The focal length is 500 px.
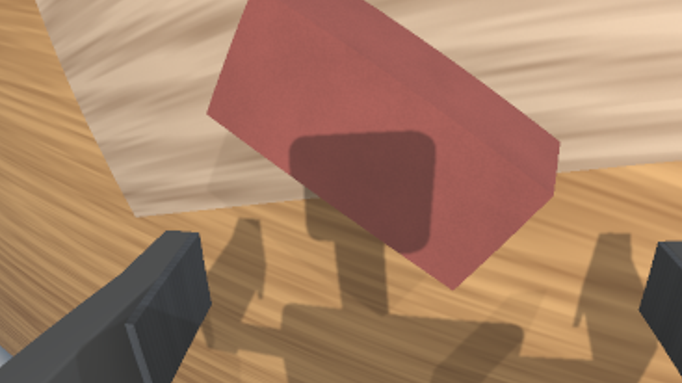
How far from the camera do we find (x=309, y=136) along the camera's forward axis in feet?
0.432

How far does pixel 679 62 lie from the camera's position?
105 millimetres

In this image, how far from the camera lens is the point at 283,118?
132mm

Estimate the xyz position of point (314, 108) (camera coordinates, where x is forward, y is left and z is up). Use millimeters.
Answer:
(126, 7, 21)

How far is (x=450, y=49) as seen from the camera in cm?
13.3

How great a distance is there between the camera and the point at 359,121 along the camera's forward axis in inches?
4.83

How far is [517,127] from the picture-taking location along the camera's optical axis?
12.5 cm

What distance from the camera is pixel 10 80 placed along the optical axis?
23.8cm

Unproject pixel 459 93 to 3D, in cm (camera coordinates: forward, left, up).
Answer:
(12.2, -3.0, 2.5)

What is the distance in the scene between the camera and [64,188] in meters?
0.265

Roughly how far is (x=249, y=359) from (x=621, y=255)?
0.204 metres
